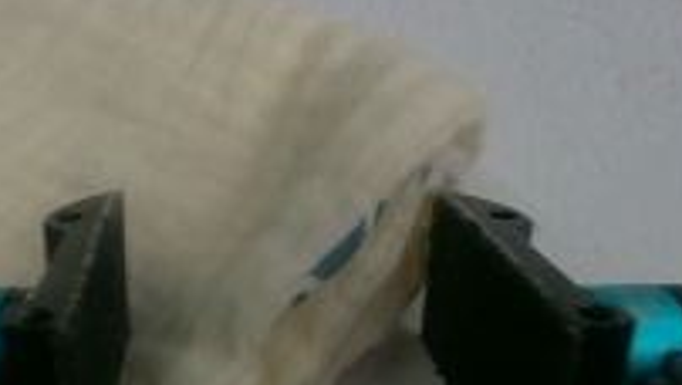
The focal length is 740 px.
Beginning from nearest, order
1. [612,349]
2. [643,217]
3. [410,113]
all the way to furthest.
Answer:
[612,349]
[410,113]
[643,217]

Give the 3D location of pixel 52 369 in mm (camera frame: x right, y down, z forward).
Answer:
(-25, 15, 60)

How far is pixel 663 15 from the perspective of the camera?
146 mm

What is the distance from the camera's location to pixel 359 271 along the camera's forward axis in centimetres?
8.8

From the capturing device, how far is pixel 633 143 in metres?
0.131

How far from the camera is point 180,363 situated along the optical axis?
8.1 centimetres

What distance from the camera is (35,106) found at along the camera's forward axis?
103 mm

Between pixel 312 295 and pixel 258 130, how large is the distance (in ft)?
0.090

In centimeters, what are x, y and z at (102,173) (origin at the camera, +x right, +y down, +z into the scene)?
(-3.4, -0.3, 10.0)

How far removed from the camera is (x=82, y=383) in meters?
0.065

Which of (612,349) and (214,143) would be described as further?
(214,143)

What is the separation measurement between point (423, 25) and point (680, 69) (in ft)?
0.143

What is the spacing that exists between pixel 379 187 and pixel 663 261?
54mm

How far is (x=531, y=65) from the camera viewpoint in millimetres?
138

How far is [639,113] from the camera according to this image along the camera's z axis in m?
0.134

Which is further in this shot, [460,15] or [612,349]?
[460,15]

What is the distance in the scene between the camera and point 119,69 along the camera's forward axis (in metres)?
0.107

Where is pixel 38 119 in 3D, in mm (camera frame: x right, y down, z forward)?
(-44, -11, 102)

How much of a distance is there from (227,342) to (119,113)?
0.041 metres

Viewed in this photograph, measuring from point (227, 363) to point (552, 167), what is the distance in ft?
0.228

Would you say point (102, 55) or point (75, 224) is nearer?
point (75, 224)

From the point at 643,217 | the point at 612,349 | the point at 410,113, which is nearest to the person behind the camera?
the point at 612,349

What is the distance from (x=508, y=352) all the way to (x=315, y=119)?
0.040m
